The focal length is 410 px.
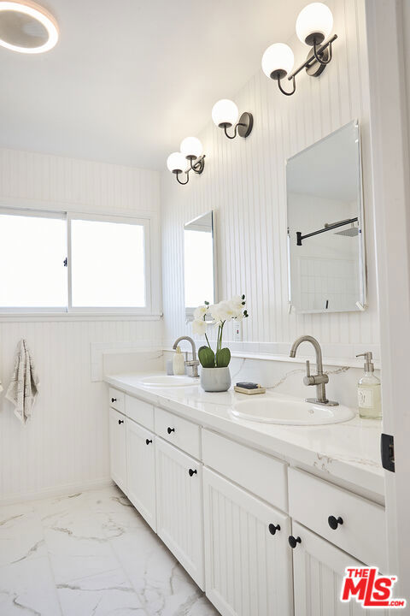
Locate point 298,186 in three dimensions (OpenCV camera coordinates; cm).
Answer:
(41, -53, 180)

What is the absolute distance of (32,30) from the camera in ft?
5.67

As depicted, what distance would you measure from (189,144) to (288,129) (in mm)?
831

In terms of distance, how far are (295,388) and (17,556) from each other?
167 cm

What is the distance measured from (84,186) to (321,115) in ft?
6.55

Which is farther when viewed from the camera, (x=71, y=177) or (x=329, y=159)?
(x=71, y=177)

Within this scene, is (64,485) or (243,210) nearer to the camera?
(243,210)

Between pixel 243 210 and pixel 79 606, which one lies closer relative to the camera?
pixel 79 606

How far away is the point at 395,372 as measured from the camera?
2.18 ft

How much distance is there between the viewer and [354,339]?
4.99 feet

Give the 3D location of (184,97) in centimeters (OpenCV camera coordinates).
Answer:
(-11, -118, 232)

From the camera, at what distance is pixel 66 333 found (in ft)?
9.84

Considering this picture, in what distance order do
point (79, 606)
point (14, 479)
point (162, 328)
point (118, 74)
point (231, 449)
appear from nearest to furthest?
point (231, 449) → point (79, 606) → point (118, 74) → point (14, 479) → point (162, 328)

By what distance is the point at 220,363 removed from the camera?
200cm

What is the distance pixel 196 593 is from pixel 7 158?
2853 millimetres

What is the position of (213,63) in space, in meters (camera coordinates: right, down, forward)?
(0.04, -1.20, 2.02)

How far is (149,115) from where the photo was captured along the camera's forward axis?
8.20 feet

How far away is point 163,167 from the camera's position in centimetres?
327

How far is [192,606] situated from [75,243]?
238 centimetres

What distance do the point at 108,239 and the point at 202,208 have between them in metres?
0.91

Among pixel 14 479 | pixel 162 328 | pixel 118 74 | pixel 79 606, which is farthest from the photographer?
pixel 162 328

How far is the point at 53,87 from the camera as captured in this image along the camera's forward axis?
2188 millimetres

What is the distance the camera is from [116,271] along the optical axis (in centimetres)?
321
